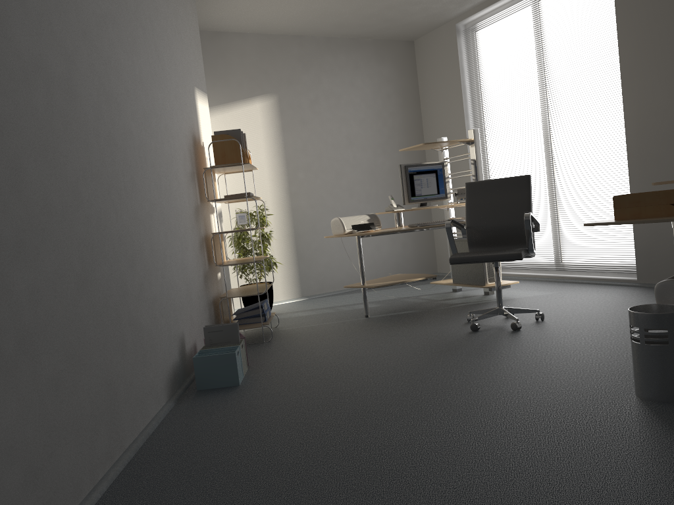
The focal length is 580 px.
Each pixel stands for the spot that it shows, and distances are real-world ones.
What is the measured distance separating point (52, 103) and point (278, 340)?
272 cm

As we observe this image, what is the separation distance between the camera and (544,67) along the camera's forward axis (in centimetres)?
573

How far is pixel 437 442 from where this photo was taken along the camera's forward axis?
2.23 m

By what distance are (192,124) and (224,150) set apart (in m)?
0.31

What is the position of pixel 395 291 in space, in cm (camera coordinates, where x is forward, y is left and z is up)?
(645, -65, -43)

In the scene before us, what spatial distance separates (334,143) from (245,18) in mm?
1690

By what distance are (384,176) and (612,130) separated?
2.74 meters

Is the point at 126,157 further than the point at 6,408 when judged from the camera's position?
Yes

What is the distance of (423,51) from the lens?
724 centimetres

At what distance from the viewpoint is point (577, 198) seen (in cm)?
560

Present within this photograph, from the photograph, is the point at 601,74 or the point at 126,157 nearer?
the point at 126,157

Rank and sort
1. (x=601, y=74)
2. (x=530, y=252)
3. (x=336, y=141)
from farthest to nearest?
(x=336, y=141) → (x=601, y=74) → (x=530, y=252)

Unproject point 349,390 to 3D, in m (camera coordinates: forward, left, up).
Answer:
(3.02, -0.07, -0.71)

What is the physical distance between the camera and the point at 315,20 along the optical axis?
6187mm

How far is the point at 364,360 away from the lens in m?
3.58

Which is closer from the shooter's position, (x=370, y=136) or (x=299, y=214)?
(x=299, y=214)

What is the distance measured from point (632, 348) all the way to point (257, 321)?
2.85m

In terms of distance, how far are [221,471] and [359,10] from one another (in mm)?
5134

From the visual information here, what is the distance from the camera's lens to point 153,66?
3.58 metres

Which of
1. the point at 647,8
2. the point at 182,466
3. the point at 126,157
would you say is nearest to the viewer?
the point at 182,466

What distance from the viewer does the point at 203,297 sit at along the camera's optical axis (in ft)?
13.8

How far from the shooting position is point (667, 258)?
4.82m

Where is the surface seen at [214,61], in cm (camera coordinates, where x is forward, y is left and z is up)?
(618, 129, 202)
